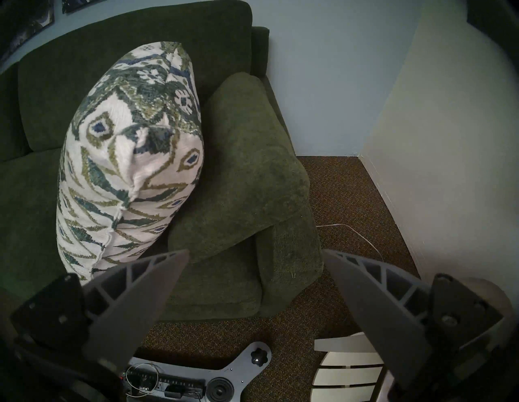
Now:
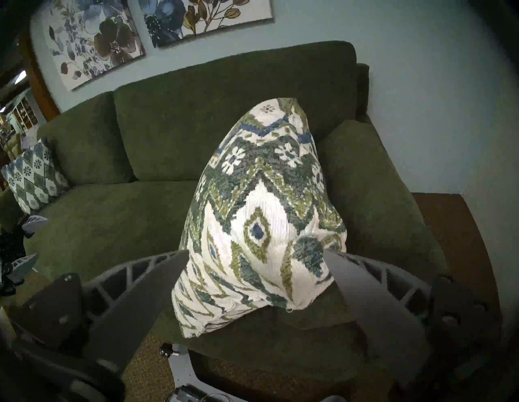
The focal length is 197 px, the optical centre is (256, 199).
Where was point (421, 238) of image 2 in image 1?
[278, 154]
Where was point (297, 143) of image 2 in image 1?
[166, 72]
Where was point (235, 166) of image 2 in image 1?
[97, 88]
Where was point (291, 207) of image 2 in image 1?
[137, 110]
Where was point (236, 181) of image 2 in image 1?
[94, 98]
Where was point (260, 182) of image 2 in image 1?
[113, 93]
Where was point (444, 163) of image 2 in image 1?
[340, 127]
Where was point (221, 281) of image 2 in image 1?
[87, 205]
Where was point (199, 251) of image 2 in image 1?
[64, 178]
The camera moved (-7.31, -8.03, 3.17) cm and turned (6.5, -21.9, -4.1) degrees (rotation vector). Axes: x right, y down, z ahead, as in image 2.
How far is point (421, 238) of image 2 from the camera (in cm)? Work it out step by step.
In image 1: (278, 154)
Lens distortion: too large to triangulate
Depth by eye ≈ 23.1 cm
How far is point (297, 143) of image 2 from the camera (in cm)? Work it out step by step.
In image 1: (166, 72)
Lens distortion: too large to triangulate
Depth by eye ≈ 29.3 cm
